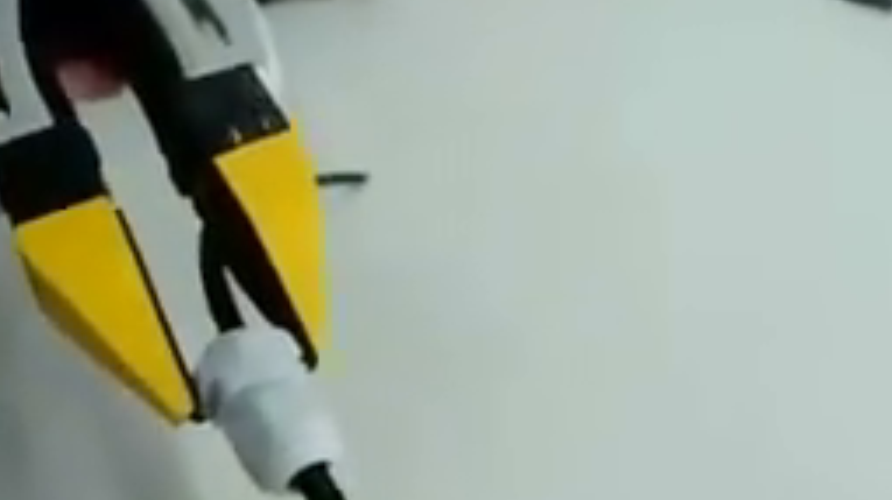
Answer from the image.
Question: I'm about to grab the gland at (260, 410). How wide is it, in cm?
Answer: 1.9 cm

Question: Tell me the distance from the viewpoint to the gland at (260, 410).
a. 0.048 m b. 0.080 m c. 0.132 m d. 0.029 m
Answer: c

